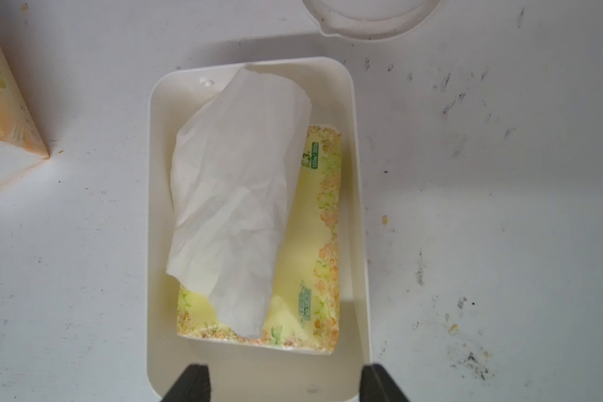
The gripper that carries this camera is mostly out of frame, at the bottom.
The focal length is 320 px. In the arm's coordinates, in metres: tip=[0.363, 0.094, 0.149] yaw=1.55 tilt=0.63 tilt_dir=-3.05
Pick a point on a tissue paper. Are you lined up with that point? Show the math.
Tissue paper: at (236, 160)
Going straight down, the gripper lands at: (294, 320)
Gap right in the image ≈ -0.031 m
Gap up in the image ≈ 0.081 m
Image right, in the arm's axes = (cos(yaw), sin(yaw)) = (cos(1.55), sin(1.55)) = (0.021, 1.000)
Image up, in the arm's axes = (-sin(yaw), cos(yaw)) = (-1.000, 0.021)
Move = gap right × image right + gap up × image up = -0.031 × (0.021, 1.000) + 0.081 × (-1.000, 0.021) = (-0.082, -0.029) m
New position = tip + move = (0.363, 0.094) + (-0.082, -0.029) = (0.281, 0.065) m
Length of the move = √((-0.082)² + (-0.029)²) = 0.087 m
Lined up (within 0.02 m)? 0.087 ≥ 0.02, so no
